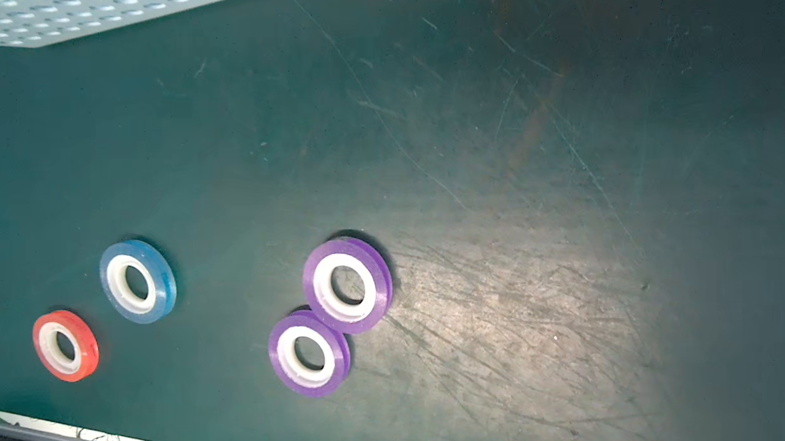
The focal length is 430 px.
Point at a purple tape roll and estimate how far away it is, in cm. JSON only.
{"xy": [353, 253], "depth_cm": 24.3}
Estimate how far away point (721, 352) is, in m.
0.215
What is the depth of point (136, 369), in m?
0.317
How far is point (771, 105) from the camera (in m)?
0.184
